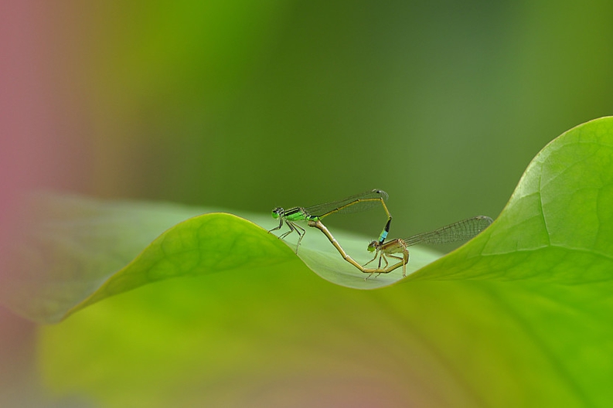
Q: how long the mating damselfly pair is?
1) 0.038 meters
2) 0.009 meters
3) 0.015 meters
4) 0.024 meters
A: 1
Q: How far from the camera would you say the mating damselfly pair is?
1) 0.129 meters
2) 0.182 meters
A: 1
